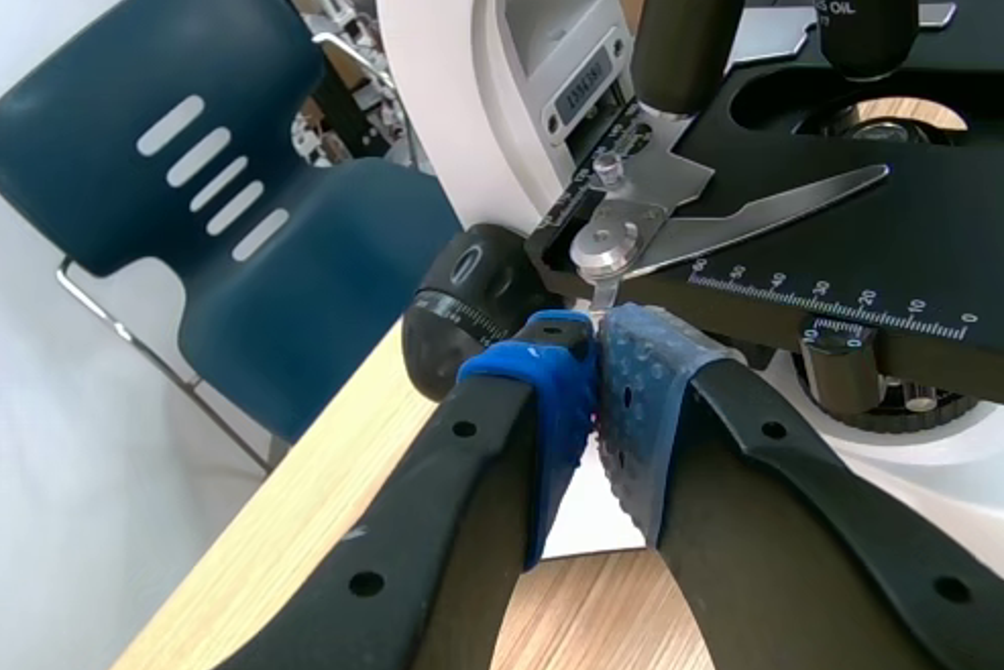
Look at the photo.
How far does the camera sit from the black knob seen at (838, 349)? It's roughly 16 centimetres from the lens.
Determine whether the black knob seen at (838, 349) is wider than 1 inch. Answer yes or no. no
